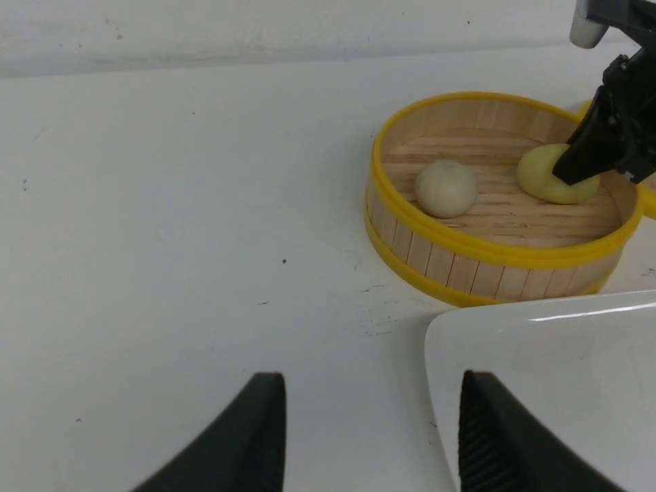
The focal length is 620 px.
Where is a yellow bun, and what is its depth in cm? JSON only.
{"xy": [540, 185], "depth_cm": 52.8}
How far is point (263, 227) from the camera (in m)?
0.532
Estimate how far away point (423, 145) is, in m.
0.591
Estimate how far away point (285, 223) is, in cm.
53.9
